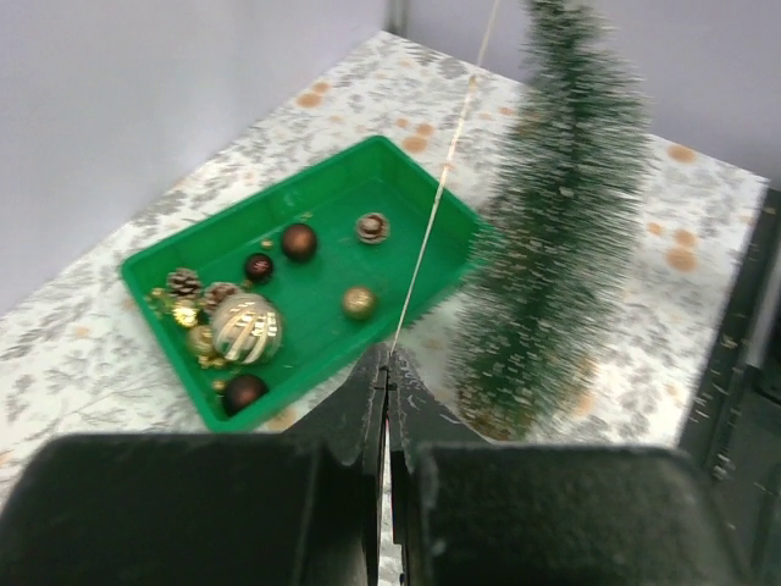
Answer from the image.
Q: When resizing the outline of the glittery gold ball at <359, 302> to match the green tray at <370, 177>, would a scale factor below 1 be an error?
A: Yes.
Q: If a gripper carried one of them right in front of its camera, which would leave less of the scene visible, the green tray at <370, 177> or the glittery gold ball at <359, 302>?
A: The green tray.
